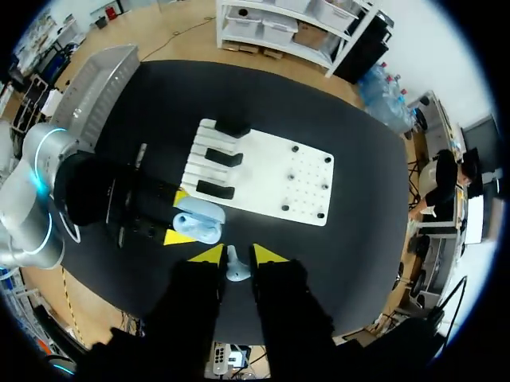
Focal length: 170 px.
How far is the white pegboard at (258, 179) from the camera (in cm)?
33.6
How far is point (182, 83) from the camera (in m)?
0.336
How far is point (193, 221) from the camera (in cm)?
16.0
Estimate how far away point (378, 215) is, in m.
0.340
